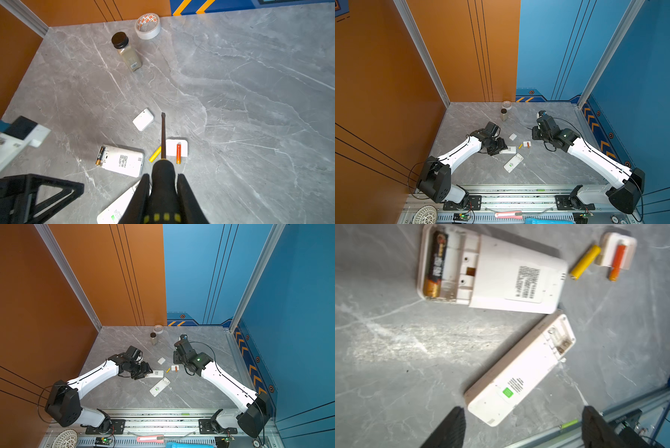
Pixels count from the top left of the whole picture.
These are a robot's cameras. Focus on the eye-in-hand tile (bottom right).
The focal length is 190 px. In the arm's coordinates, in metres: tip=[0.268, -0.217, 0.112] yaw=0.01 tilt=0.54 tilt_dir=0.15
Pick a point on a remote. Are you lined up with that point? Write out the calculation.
Remote: at (494, 273)
Where the gripper would land: (467, 331)
Offset right in the picture ~ 0.024 m
Offset up in the picture ~ 0.051 m
Picture right, in the arm's axes = (cos(yaw), sin(yaw)) = (cos(0.01), sin(0.01)) = (1.000, 0.010)
Picture up, in the arm's axes = (-sin(yaw), cos(yaw)) = (-0.010, 1.000)
Move = offset right * picture right + offset up * picture up = 0.024 * (1.000, 0.010) + 0.051 * (-0.010, 1.000) = (0.023, 0.051) m
Goal = tip + move = (0.268, -0.217) + (0.023, 0.051) = (0.291, -0.166) m
Distance to move = sqrt(0.023**2 + 0.051**2) = 0.056 m
Lined up (within 0.02 m)? 0.056 >= 0.02, so no
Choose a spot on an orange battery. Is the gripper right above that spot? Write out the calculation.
Orange battery: at (618, 261)
Where the gripper would land: (467, 331)
Offset right in the picture ~ 0.190 m
Offset up in the picture ~ 0.045 m
Picture right, in the arm's axes = (cos(yaw), sin(yaw)) = (cos(0.01), sin(0.01)) = (1.000, 0.010)
Picture up, in the arm's axes = (-sin(yaw), cos(yaw)) = (-0.010, 1.000)
Move = offset right * picture right + offset up * picture up = 0.190 * (1.000, 0.010) + 0.045 * (-0.010, 1.000) = (0.190, 0.047) m
Goal = tip + move = (0.268, -0.217) + (0.190, 0.047) = (0.458, -0.170) m
Distance to move = sqrt(0.190**2 + 0.047**2) = 0.196 m
Lined up (within 0.02 m)? 0.196 >= 0.02, so no
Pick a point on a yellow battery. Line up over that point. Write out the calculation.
Yellow battery: at (585, 261)
Where the gripper would land: (467, 331)
Offset right in the picture ~ 0.132 m
Offset up in the picture ~ 0.049 m
Picture right, in the arm's axes = (cos(yaw), sin(yaw)) = (cos(0.01), sin(0.01)) = (1.000, 0.010)
Picture up, in the arm's axes = (-sin(yaw), cos(yaw)) = (-0.010, 1.000)
Move = offset right * picture right + offset up * picture up = 0.132 * (1.000, 0.010) + 0.049 * (-0.010, 1.000) = (0.132, 0.050) m
Goal = tip + move = (0.268, -0.217) + (0.132, 0.050) = (0.400, -0.167) m
Distance to move = sqrt(0.132**2 + 0.050**2) = 0.141 m
Lined up to begin with (within 0.02 m)? 0.141 >= 0.02, so no
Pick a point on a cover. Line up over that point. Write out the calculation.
Cover: at (608, 246)
Where the gripper would land: (467, 331)
Offset right in the picture ~ 0.167 m
Offset up in the picture ~ 0.062 m
Picture right, in the arm's axes = (cos(yaw), sin(yaw)) = (cos(0.01), sin(0.01)) = (1.000, 0.010)
Picture up, in the arm's axes = (-sin(yaw), cos(yaw)) = (-0.010, 1.000)
Move = offset right * picture right + offset up * picture up = 0.167 * (1.000, 0.010) + 0.062 * (-0.010, 1.000) = (0.166, 0.064) m
Goal = tip + move = (0.268, -0.217) + (0.166, 0.064) = (0.434, -0.153) m
Distance to move = sqrt(0.166**2 + 0.064**2) = 0.178 m
Lined up to begin with (within 0.02 m)? 0.178 >= 0.02, so no
